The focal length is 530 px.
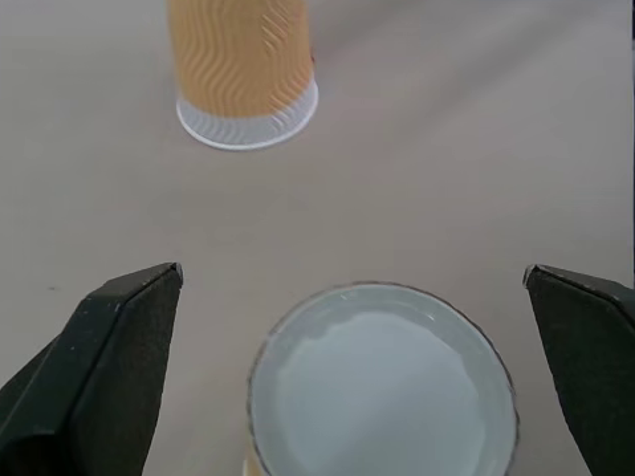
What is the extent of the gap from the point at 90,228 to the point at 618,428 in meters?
0.216

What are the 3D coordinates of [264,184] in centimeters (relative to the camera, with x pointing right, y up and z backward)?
(-2.5, 2.5, -24.6)

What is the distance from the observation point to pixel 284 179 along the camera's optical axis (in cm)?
24.8

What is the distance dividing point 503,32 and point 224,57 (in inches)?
6.92

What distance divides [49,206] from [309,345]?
0.177 meters

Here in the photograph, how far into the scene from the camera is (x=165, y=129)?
0.878ft

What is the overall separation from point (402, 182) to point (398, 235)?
0.031 m

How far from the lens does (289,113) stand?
9.97 inches

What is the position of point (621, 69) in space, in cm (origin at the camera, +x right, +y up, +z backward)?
(16.6, 9.2, -28.8)

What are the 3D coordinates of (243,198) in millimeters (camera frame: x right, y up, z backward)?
(-34, 18, -241)

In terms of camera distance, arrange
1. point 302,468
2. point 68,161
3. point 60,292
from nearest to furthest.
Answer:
point 302,468 < point 60,292 < point 68,161

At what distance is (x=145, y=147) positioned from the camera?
260 millimetres

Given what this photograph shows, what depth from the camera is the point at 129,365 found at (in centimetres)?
7.2

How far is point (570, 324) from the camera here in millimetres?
88

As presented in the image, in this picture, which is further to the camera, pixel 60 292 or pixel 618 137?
pixel 618 137

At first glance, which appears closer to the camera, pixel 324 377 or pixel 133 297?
pixel 133 297

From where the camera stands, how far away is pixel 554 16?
31.7 centimetres

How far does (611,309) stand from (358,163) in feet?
0.599

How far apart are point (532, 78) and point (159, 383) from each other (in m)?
0.268

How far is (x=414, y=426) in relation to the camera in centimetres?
10.6

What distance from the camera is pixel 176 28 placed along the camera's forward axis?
223 mm

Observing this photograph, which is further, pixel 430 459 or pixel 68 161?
pixel 68 161

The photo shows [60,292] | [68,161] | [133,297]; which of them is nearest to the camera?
[133,297]
